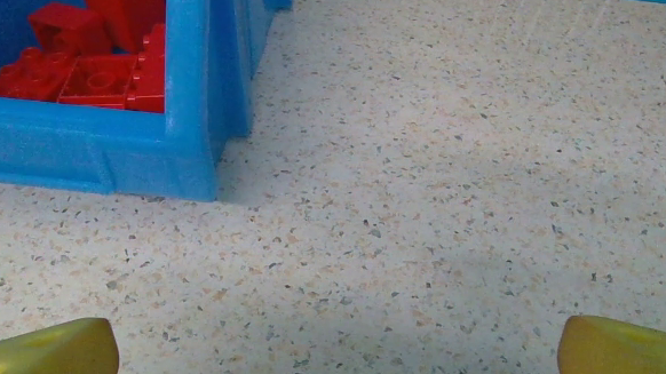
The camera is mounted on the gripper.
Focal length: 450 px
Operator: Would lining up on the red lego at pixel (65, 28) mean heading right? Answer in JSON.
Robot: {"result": false}
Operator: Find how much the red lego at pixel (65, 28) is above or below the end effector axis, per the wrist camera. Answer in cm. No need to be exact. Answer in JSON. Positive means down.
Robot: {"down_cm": -4}
